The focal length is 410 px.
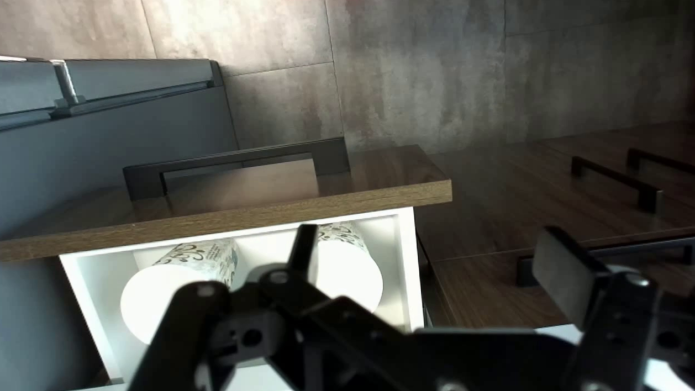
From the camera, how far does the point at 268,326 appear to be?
0.375 ft

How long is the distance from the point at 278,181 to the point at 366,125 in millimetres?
760

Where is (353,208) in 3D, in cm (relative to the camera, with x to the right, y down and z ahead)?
(0.5, 1.1, 33.5)

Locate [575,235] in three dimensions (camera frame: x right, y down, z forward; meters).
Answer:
(0.302, 0.053, 0.534)

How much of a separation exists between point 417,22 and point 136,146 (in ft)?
2.501

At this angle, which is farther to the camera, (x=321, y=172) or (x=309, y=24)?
(x=309, y=24)

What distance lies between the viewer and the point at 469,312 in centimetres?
41.5

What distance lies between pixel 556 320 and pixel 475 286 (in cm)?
9.3

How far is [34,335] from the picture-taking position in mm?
378

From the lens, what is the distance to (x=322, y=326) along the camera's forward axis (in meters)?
0.088

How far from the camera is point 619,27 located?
3.482 feet

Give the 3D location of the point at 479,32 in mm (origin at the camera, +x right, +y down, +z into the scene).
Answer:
(344, -425, 1059)

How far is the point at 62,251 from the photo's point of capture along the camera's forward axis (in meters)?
0.341

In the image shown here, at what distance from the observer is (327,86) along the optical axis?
1097 mm

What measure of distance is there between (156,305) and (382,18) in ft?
3.023

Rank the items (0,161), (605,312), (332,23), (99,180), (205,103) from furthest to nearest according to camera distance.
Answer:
(332,23) > (205,103) > (99,180) > (0,161) > (605,312)

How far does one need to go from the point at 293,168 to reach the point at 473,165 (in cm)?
59.9

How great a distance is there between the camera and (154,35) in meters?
1.052

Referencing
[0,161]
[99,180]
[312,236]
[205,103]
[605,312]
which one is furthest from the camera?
[205,103]

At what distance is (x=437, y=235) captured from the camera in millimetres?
596

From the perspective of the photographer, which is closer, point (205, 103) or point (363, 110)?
point (205, 103)

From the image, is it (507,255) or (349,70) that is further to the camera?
(349,70)

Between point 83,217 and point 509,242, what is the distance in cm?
49.3
